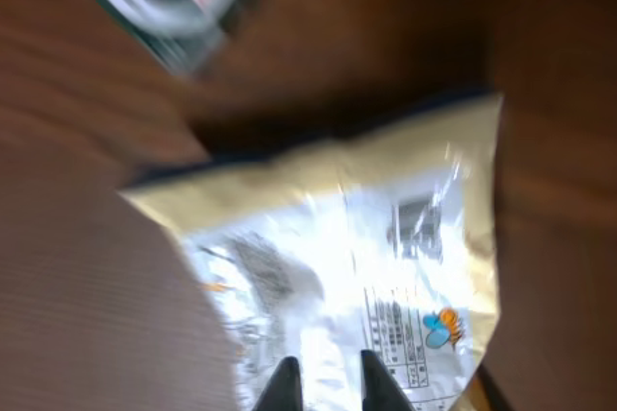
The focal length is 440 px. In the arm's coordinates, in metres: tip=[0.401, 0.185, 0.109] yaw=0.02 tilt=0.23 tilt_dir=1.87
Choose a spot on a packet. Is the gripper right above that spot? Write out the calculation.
Packet: pixel (332, 237)
Going straight down, the gripper lands at: (333, 263)
Offset right in the picture ~ -0.001 m
Offset up in the picture ~ 0.011 m
Picture right, in the arm's axes = (cos(yaw), sin(yaw)) = (cos(0.02), sin(0.02)) = (1.000, 0.020)
Picture up, in the arm's axes = (-sin(yaw), cos(yaw)) = (-0.020, 1.000)
Move = offset right * picture right + offset up * picture up = -0.001 * (1.000, 0.020) + 0.011 * (-0.020, 1.000) = (-0.001, 0.011) m
Goal = tip + move = (0.401, 0.185) + (-0.001, 0.011) = (0.400, 0.196) m
Length of the move = sqrt((-0.001)**2 + 0.011**2) = 0.011 m
Lined up (within 0.02 m)? 0.011 < 0.02, so yes
